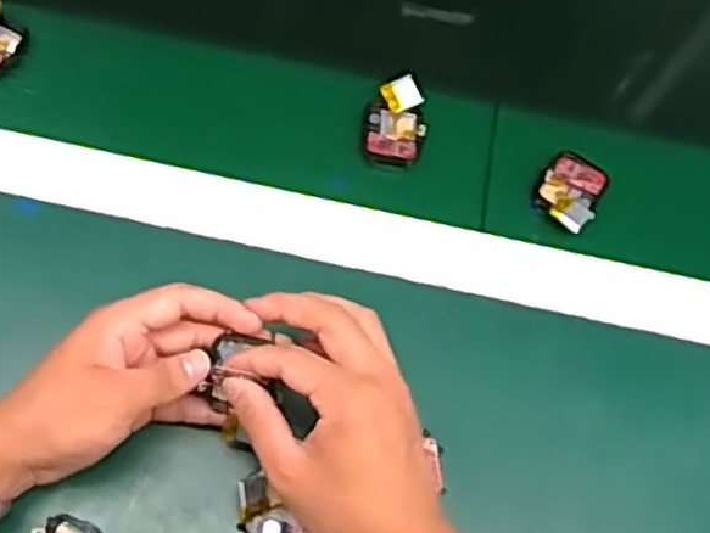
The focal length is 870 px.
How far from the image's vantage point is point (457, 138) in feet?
1.90

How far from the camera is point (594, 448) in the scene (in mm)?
495

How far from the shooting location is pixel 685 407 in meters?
0.51

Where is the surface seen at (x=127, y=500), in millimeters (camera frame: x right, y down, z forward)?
(-123, 126, 447)

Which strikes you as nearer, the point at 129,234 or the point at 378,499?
the point at 378,499

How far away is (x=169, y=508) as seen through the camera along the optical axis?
44.9 centimetres

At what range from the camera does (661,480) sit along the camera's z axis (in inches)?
19.48

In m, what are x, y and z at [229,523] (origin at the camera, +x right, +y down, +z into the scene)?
(-0.067, 0.138, 0.450)

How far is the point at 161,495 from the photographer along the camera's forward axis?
0.45 meters

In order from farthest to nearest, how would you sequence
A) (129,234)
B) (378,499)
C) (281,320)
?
(129,234)
(281,320)
(378,499)

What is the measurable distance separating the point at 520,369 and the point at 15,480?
28.2 cm

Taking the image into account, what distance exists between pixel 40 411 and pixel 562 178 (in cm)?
34.9

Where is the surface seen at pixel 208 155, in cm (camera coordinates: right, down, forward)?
(-9.9, -7.4, 57.7)

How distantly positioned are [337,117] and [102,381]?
0.25m

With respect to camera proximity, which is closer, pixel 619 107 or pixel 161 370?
pixel 161 370

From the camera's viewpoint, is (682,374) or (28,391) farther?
(682,374)

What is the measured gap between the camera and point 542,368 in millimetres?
506

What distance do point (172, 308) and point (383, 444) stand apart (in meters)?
0.12

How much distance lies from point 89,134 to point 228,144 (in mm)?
92

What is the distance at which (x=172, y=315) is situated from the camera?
1.398 feet

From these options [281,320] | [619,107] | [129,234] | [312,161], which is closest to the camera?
[281,320]

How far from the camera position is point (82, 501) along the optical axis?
44.2 centimetres

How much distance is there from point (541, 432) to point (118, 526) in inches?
9.37
